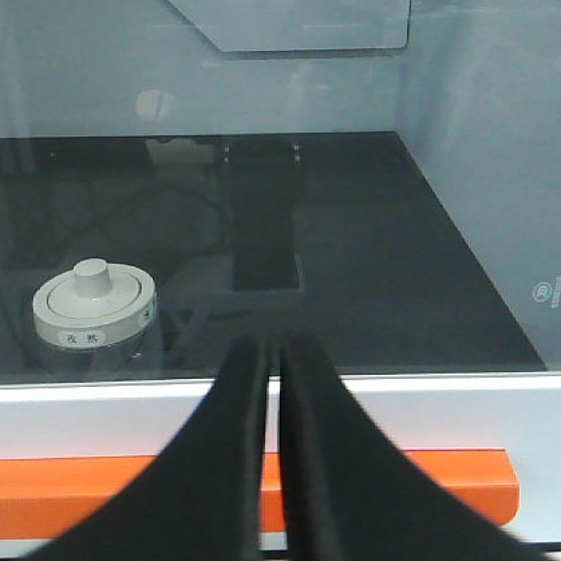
**Question:** On which side, left or right, of the fingers is the jar?
A. right
B. left
**Answer:** B. left

**Question:** How far away along the pointing direction is the jar from the gripper fingertips?
A. 17 cm
B. 10 cm
C. 6 cm
D. 29 cm
**Answer:** D. 29 cm

